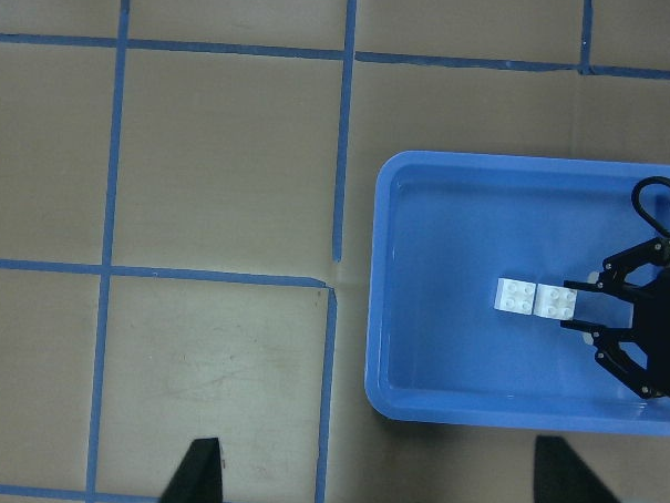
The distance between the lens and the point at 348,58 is 54 cm.
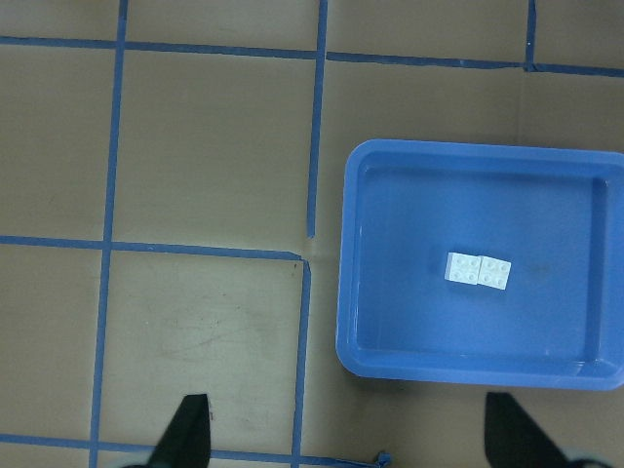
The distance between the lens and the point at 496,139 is 53 cm.
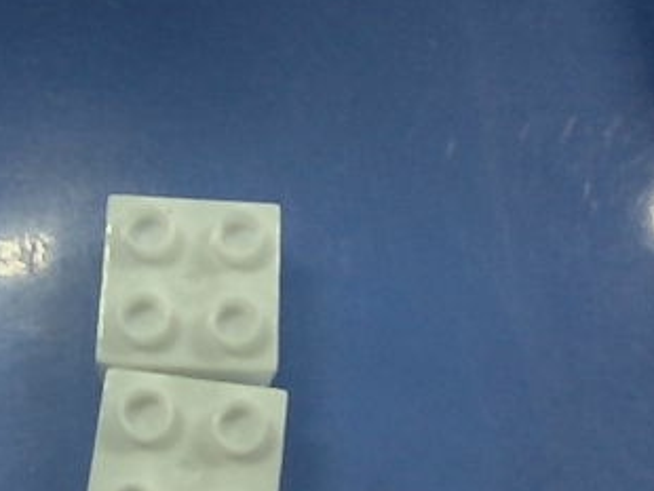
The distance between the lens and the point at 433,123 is 21 cm.
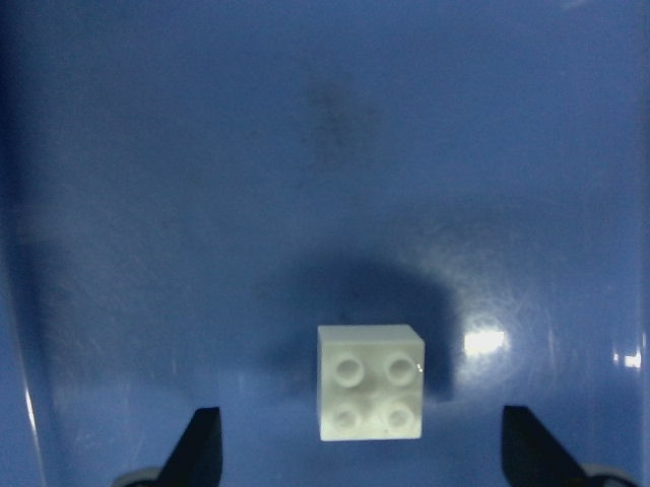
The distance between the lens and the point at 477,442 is 20 cm.
